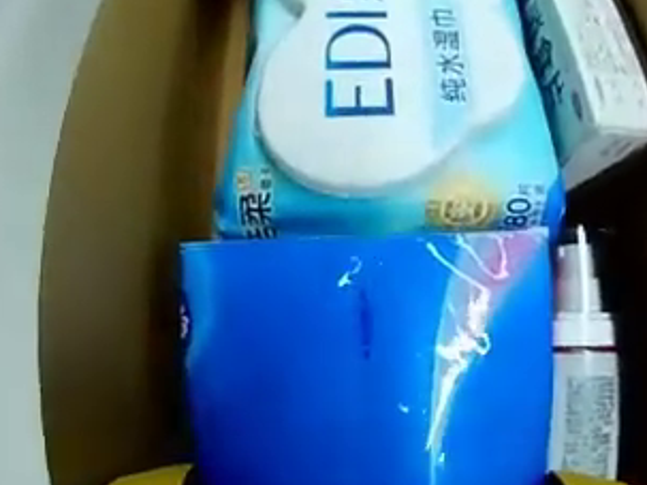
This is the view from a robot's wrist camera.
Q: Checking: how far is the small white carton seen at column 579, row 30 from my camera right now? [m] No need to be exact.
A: About 0.11 meters.
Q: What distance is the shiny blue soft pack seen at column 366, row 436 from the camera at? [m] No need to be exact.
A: About 0.09 meters.
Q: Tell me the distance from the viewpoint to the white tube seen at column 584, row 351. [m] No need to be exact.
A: About 0.12 meters.
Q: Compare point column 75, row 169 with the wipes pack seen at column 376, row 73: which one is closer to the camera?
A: Point column 75, row 169.
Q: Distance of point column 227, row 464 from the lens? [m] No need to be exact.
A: About 0.10 meters.
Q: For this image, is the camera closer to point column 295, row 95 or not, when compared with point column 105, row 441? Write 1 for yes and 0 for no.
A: 0
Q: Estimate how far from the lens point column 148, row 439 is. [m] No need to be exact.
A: About 0.11 meters.
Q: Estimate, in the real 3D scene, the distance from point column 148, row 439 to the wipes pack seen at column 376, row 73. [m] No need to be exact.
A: About 0.11 meters.
